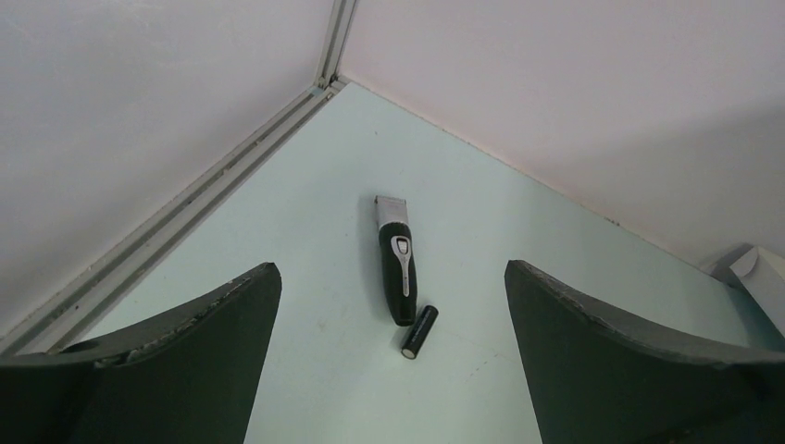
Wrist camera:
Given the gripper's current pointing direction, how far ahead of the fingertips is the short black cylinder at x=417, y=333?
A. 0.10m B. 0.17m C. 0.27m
A

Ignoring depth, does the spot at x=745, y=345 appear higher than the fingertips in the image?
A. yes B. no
B

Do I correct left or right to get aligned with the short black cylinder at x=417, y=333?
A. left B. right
B

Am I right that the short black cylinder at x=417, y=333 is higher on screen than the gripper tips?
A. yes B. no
B

